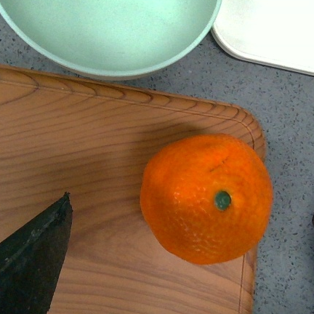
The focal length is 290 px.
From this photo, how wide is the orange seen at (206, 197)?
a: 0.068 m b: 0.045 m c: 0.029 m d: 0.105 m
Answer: a
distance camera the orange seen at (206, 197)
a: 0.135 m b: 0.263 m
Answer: a
